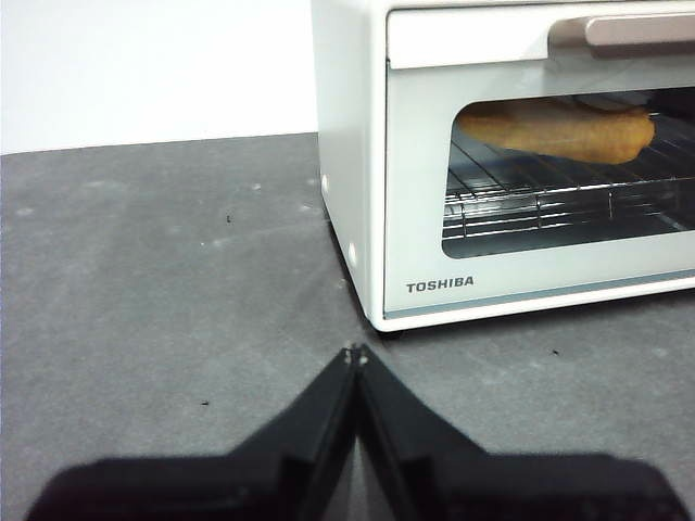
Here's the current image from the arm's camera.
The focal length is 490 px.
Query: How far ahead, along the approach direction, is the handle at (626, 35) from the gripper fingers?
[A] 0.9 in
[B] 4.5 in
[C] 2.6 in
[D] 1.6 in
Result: [B]
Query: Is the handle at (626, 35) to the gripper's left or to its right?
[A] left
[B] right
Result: [B]
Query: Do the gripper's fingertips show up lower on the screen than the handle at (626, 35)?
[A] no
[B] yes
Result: [B]
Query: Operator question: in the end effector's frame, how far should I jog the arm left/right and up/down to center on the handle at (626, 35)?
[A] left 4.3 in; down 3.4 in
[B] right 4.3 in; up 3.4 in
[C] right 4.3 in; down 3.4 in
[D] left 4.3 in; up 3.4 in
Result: [B]
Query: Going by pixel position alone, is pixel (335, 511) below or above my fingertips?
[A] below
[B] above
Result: [A]
